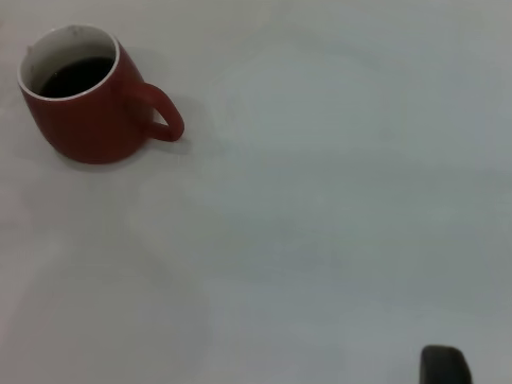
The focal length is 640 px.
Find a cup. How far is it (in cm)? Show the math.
Location: (91, 124)
Edge pixels: (48, 142), (135, 65)
Size in the image = √((135 - 48)² + (142 - 65)²) = 116 px
Actual size ≈ 10.0 cm
Distance from the camera = focal length · actual size / size in the image = 640 · 10.0 / 116 = 55.2 cm
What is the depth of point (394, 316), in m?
0.507
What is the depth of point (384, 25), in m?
0.666
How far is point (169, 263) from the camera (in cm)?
52.9
